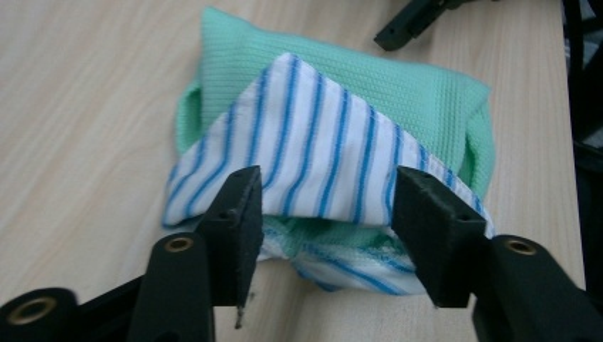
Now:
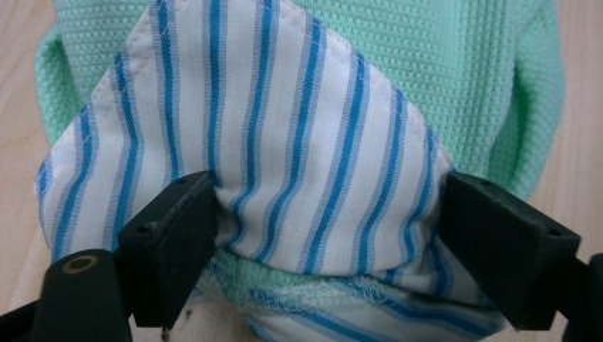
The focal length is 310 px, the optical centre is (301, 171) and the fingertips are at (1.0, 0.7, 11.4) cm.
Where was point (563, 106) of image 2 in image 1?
[495, 164]
